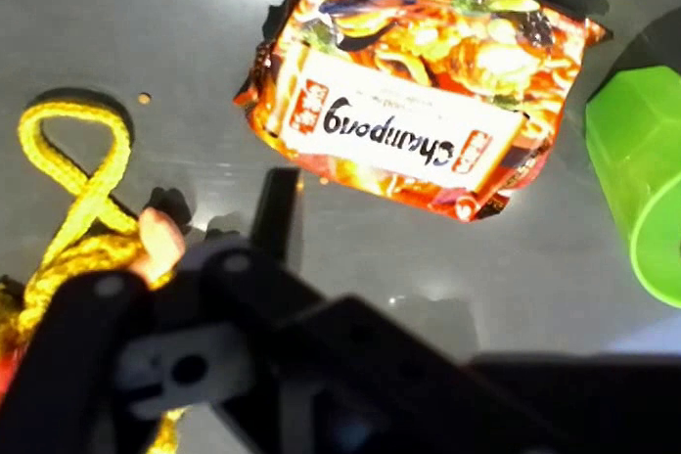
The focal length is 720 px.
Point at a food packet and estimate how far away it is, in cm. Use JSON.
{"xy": [419, 65], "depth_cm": 35.5}
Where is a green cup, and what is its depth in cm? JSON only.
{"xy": [666, 135], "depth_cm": 32.6}
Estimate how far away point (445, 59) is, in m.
0.356
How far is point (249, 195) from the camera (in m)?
0.437
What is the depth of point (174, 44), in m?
0.389
